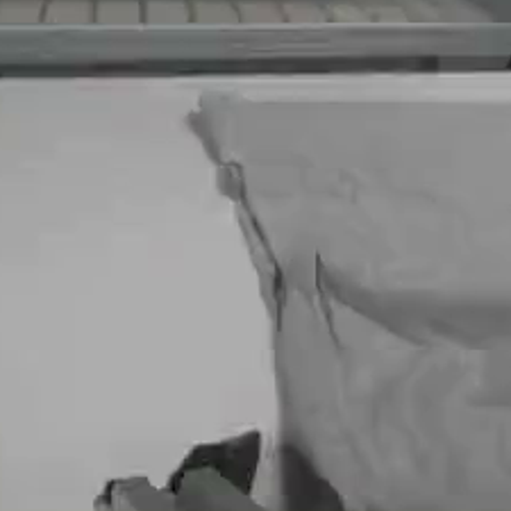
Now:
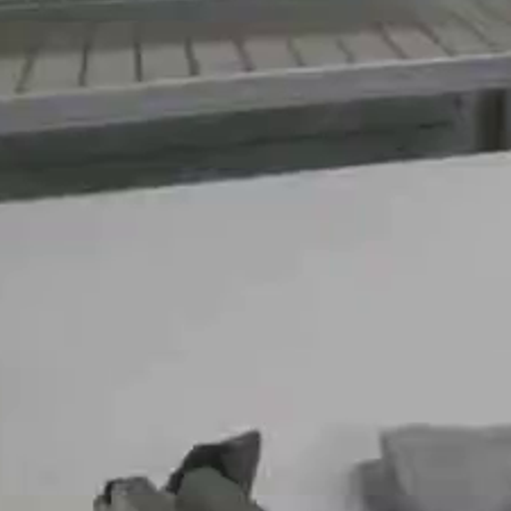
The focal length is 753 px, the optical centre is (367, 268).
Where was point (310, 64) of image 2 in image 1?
[252, 22]
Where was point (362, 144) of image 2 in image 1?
hidden
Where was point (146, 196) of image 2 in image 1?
[90, 79]
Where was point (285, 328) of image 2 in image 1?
[190, 157]
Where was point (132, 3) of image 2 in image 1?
out of view
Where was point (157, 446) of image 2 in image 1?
[83, 209]
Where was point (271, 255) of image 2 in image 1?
[187, 118]
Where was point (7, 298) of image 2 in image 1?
out of view
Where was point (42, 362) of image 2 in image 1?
out of view
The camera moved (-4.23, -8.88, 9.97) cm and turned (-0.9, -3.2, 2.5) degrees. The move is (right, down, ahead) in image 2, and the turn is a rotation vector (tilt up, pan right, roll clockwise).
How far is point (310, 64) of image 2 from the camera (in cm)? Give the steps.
In image 1: (252, 22)
Lens distortion: small
Corrected for the turn = (252, 22) rotated by (0.9, 3.2, -2.5) degrees = (283, 15)
Disparity in y = 15 - 64 = -49 px
Pixels from centre = 15 - 268 = -253 px
Depth = (focal length · move down - pixels from centre · move ahead) / disparity = (753 · (-8.88) - (-253) · 9.97) / (-49) = (-6686.64 - (-2522.41)) / (-49) = -4164.23 / (-49) = 85.0 cm
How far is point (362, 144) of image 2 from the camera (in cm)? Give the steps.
In image 1: hidden, so can't triangulate
Depth ≈ 122.1 cm
